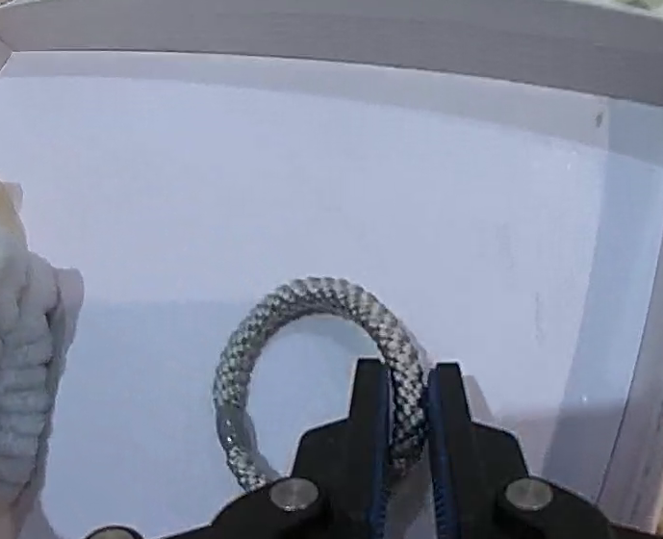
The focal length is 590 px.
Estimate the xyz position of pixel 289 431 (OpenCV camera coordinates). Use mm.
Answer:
(-11, 40, 143)

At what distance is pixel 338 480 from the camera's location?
8.5 cm

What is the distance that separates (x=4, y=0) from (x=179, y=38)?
9.49 inches

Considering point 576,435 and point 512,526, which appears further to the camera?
point 576,435

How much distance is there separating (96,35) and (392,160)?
15.9cm

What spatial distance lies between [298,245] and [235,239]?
2.1 centimetres

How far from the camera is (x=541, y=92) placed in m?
0.154

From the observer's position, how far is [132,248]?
0.609 feet

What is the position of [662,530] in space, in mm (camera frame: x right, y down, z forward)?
(70, 59, 104)

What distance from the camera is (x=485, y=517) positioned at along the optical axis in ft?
0.248

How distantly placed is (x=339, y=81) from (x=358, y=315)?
8.1cm

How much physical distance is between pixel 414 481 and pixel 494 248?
0.060 metres

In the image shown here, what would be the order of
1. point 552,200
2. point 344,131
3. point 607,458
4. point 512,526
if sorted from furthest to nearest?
point 344,131 > point 552,200 > point 607,458 > point 512,526

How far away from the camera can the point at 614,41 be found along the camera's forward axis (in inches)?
5.07

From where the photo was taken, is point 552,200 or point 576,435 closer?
point 576,435

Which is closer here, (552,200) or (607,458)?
(607,458)

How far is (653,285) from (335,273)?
0.266ft

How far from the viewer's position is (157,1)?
0.198m

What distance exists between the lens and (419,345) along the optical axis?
0.140 m

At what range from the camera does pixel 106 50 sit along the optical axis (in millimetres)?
241

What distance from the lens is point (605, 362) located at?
0.402 feet

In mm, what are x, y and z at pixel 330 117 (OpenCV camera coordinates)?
(-1, -46, 177)

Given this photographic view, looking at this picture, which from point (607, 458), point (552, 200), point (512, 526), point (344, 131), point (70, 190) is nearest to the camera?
point (512, 526)
